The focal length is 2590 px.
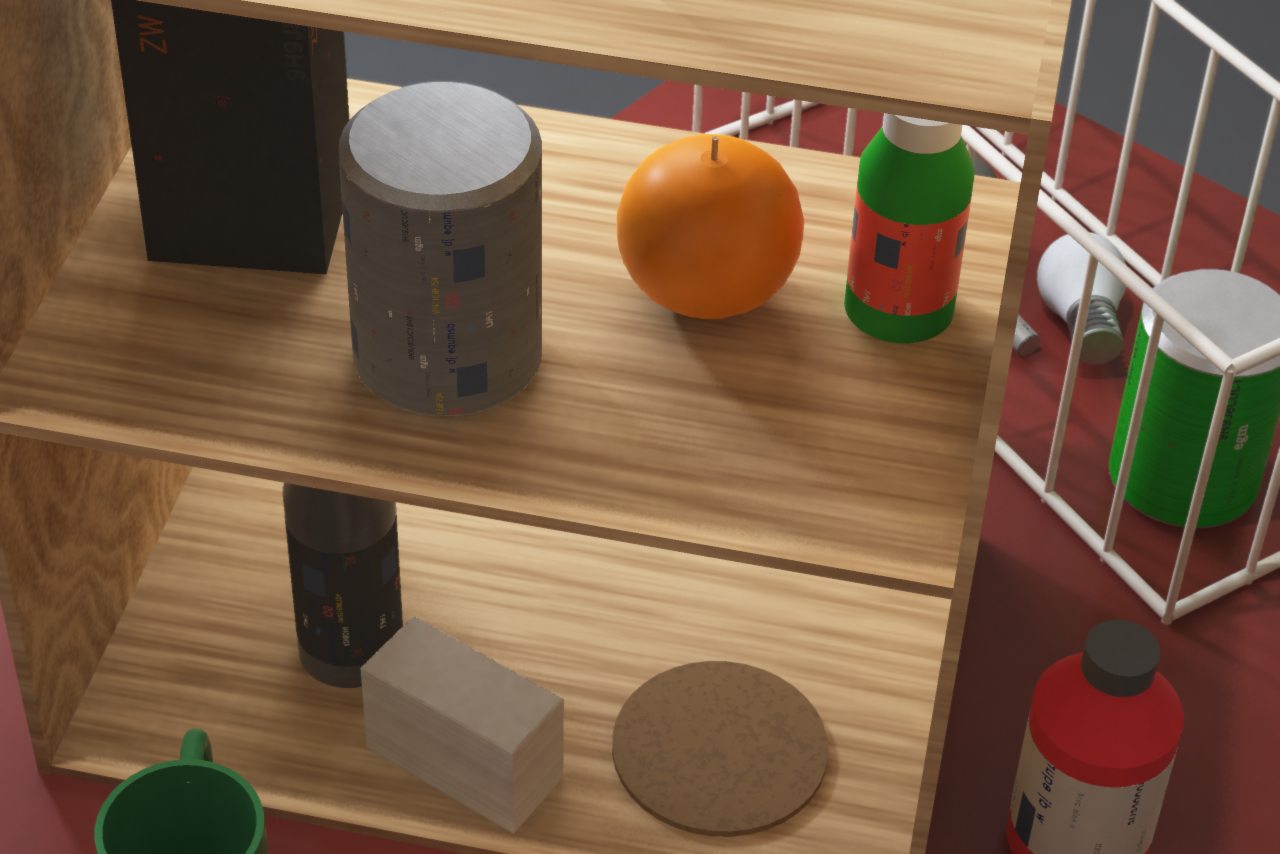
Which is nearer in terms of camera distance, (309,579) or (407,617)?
(309,579)

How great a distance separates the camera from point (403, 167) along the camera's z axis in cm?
92.7

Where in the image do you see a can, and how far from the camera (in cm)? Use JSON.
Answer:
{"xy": [1193, 397], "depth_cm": 120.3}

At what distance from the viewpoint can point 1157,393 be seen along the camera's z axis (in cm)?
121.6

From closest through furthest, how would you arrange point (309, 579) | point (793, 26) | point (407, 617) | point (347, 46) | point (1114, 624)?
1. point (793, 26)
2. point (1114, 624)
3. point (309, 579)
4. point (407, 617)
5. point (347, 46)

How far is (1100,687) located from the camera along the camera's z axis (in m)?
1.041

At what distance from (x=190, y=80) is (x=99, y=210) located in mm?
112

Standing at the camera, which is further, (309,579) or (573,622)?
(573,622)

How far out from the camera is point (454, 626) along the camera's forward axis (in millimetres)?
1200

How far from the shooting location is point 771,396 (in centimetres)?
100.6

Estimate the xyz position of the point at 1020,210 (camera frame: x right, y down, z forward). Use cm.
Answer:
(11.9, -6.8, 81.2)

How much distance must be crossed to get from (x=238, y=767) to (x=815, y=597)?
280 mm

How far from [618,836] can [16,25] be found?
42.4 cm

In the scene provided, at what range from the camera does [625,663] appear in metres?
1.186

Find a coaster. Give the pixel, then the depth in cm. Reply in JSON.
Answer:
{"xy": [720, 748], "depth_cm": 114.7}

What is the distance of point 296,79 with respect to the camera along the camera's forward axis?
98.2cm

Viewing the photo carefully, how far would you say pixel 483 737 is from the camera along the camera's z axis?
108.3 cm

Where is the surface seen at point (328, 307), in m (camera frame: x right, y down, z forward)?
(-0.125, -0.048, 1.036)

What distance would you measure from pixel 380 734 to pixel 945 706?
27.6 centimetres
